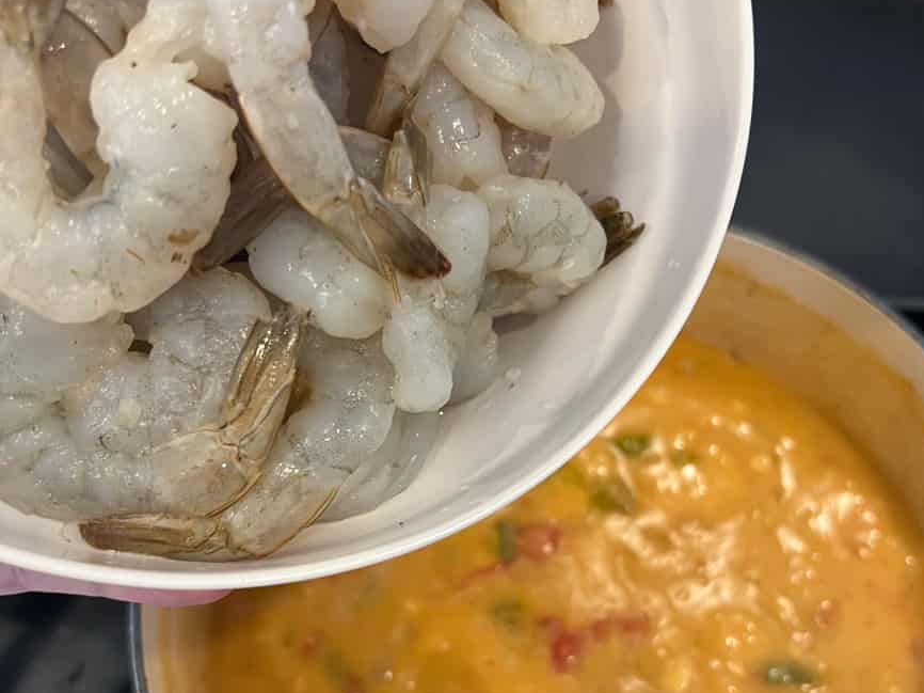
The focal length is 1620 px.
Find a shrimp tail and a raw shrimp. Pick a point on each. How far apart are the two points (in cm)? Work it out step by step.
Shrimp tail: at (204, 532), depth ~ 30.9 cm
Raw shrimp: at (269, 33), depth ~ 27.3 cm
Gap across the image ~ 8.8 cm
Depth gap = 30.9 - 27.3 = 3.6 cm
Distance = sqrt(gap across the image**2 + depth gap**2) = sqrt(8.8**2 + 3.6**2) = 9.5 cm
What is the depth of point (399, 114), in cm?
31.3
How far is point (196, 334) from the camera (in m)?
0.30
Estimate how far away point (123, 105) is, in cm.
27.4
